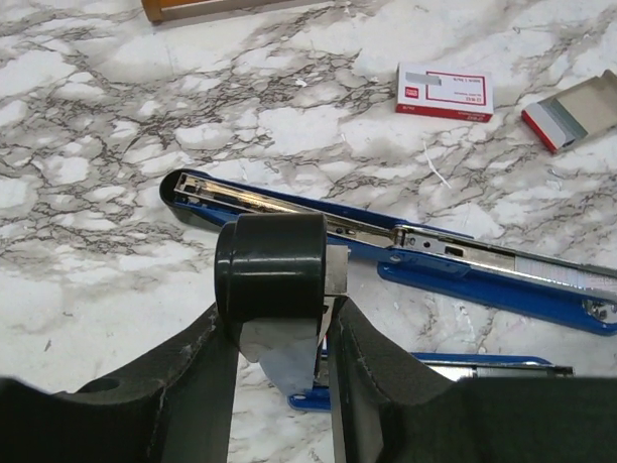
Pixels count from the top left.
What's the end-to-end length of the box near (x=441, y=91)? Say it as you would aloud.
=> sixty-eight millimetres
